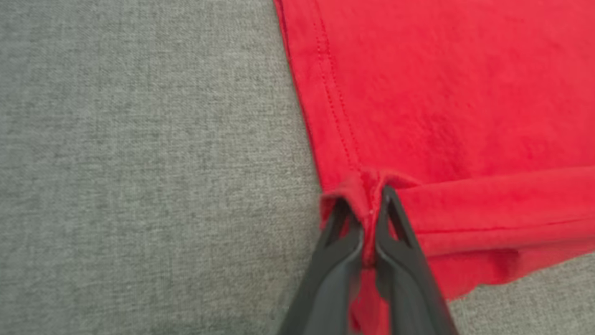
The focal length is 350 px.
the spot at column 67, row 262 distance from lens: 11.1cm
which nearer the spot at column 283, row 21 vs the spot at column 74, row 135: the spot at column 74, row 135
viewer distance to the spot at column 208, row 36: 14.7cm
the spot at column 196, row 161 z-depth: 12.6cm
